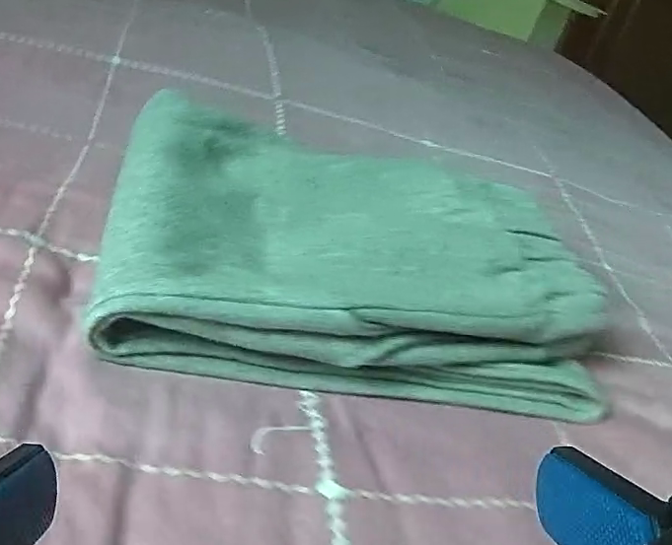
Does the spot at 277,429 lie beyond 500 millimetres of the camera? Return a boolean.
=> false
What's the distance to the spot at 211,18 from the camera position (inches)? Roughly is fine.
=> Roughly 40 inches.
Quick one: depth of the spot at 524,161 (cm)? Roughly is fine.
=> Approximately 90 centimetres.
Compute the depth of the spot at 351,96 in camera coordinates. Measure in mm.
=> Estimated at 882 millimetres.
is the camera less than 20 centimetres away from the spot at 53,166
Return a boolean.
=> false
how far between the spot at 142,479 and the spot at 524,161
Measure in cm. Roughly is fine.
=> Close to 73 centimetres.
